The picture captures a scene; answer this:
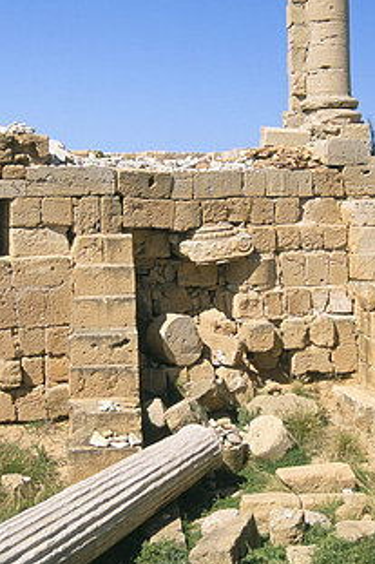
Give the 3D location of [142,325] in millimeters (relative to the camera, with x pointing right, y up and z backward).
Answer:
(-507, -480, -8719)

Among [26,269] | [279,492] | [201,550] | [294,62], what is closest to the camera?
[201,550]

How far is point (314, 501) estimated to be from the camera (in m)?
6.57

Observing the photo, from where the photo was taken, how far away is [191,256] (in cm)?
864

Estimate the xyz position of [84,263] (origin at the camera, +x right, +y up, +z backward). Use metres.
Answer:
(-1.08, 0.19, -8.13)

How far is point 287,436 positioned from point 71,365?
2.21 meters

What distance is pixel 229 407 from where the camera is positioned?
27.9 feet

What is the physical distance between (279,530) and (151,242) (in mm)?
3769

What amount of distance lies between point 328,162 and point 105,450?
4.44m

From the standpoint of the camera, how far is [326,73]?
1045 centimetres

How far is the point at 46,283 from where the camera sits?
8.13 meters

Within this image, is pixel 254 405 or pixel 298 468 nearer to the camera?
pixel 298 468

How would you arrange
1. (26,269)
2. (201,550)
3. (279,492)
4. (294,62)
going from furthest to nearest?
(294,62), (26,269), (279,492), (201,550)

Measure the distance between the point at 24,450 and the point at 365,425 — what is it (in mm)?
3374

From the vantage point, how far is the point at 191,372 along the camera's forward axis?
335 inches

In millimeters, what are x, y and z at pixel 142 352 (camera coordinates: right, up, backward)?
(-499, -770, -8588)

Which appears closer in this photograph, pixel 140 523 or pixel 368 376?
pixel 140 523

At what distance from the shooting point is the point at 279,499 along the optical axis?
21.2 feet

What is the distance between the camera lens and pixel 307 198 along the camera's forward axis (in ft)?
30.2

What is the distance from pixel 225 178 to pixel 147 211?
1.00 metres

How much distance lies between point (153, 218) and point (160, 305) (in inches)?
40.0

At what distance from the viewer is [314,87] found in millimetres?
10528

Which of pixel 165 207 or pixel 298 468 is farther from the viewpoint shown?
pixel 165 207
